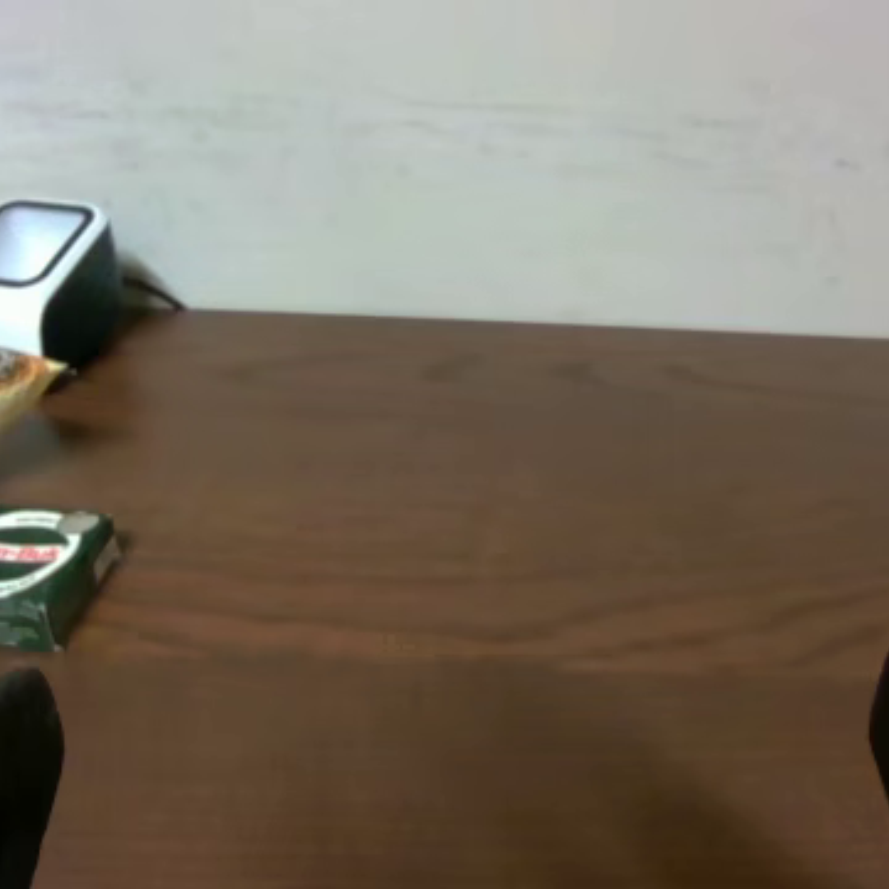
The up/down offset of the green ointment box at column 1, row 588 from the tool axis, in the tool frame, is 4 inches down.
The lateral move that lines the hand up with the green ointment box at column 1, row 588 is 7 inches to the left.
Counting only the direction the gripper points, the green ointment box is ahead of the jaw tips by 7 inches.
